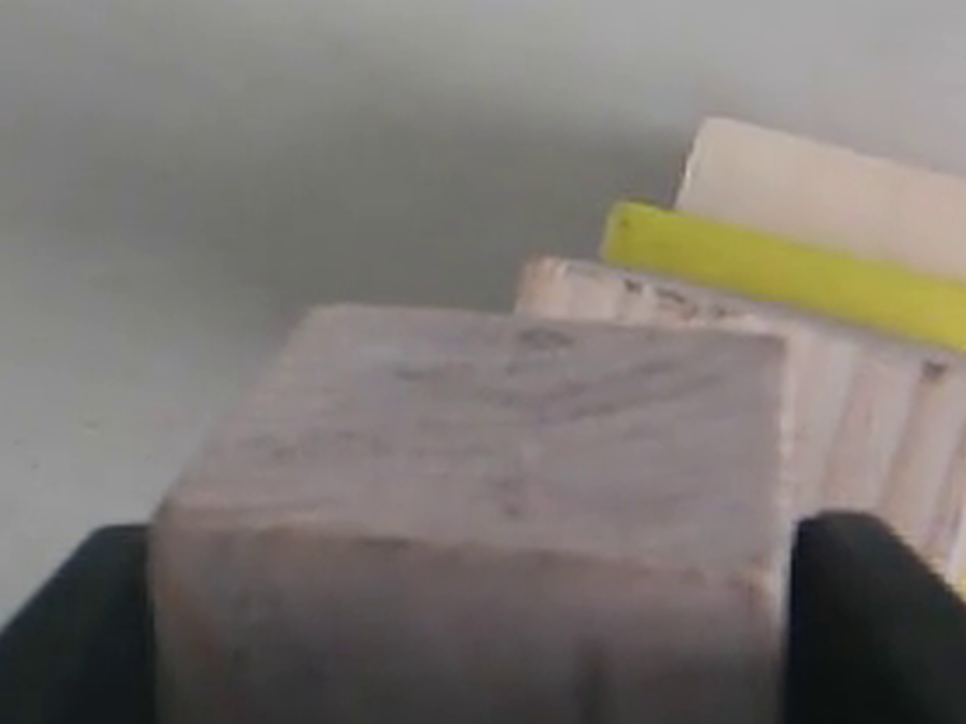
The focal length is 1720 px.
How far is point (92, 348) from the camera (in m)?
0.419
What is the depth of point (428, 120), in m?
0.393
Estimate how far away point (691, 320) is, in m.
0.173
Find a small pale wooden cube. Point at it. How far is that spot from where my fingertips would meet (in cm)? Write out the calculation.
Where the fingertips would meet: pixel (486, 655), depth ≈ 12.0 cm
Small pale wooden cube: pixel (474, 561), depth ≈ 9.8 cm
Ahead = object depth − fingertip depth = 9.8 − 12.0 = -2.2 cm
Right of the fingertips ≈ -0.1 cm
Down from the fingertips ≈ -1.2 cm
Total distance = √(ahead² + right² + down²) = √((-2.2)² + (-0.1)² + (-1.2)²) = 2.5 cm
